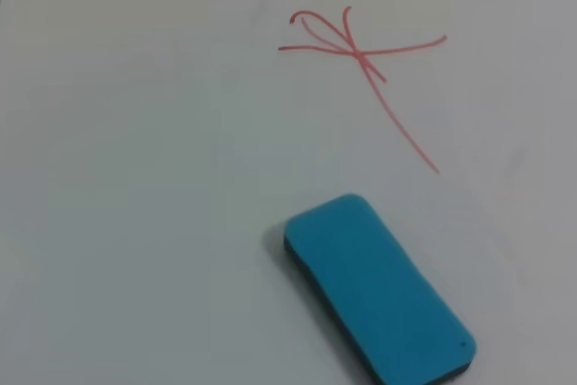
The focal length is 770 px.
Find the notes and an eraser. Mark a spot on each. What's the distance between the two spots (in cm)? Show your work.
Notes: at (362, 62), depth ~ 44.9 cm
Eraser: at (380, 296), depth ~ 36.9 cm
Difference across the image ~ 13.1 cm
Depth difference = 44.9 - 36.9 = 8.0 cm
Straight-line distance = sqrt(difference across the image**2 + depth difference**2) = sqrt(13.1**2 + 8.0**2) = 15.3 cm
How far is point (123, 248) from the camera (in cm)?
40.7
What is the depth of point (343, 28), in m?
0.460
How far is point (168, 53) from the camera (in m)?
0.460
